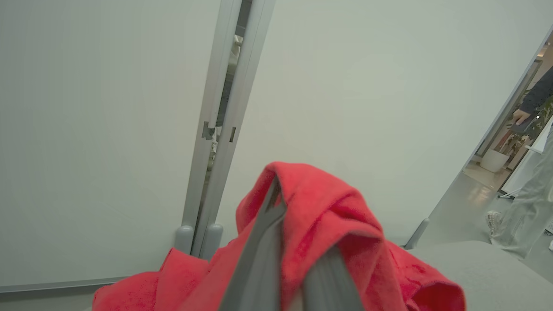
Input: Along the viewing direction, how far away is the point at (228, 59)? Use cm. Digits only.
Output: 42.0
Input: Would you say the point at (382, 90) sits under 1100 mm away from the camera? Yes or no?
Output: Yes
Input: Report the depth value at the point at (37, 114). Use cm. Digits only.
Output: 34.7
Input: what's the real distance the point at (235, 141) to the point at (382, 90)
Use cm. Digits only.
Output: 38.3
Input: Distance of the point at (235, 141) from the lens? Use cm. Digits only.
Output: 49.4
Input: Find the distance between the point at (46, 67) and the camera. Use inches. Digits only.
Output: 12.9
